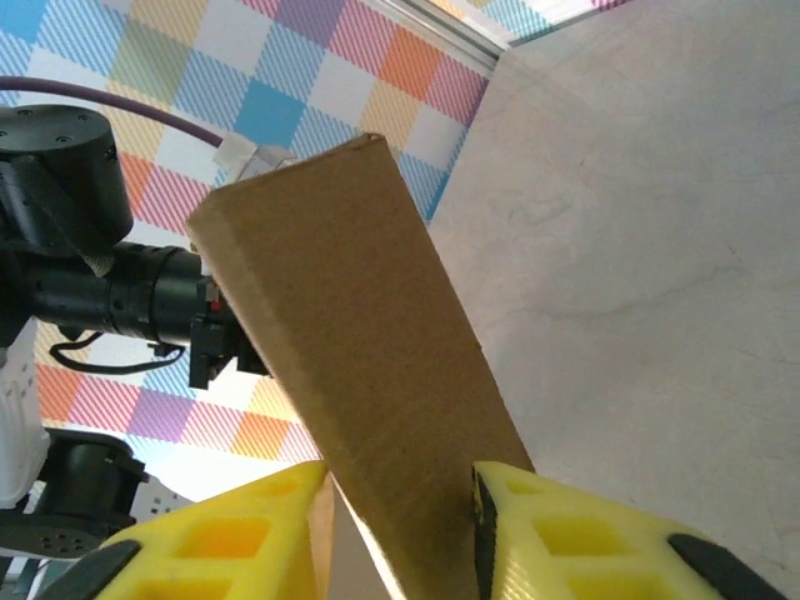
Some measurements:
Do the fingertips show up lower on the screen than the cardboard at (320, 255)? Yes.
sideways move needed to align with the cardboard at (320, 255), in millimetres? The side offset from the fingertips to the cardboard at (320, 255) works out to 14 millimetres to the left.
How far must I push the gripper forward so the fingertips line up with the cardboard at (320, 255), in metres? Counting only the direction the gripper points, the cardboard at (320, 255) is ahead of the jaw tips by 0.013 metres.
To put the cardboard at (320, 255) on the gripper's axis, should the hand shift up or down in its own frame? To aim directly at the cardboard at (320, 255), the end effector must shift, in its own frame, up.
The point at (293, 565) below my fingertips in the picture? Yes.
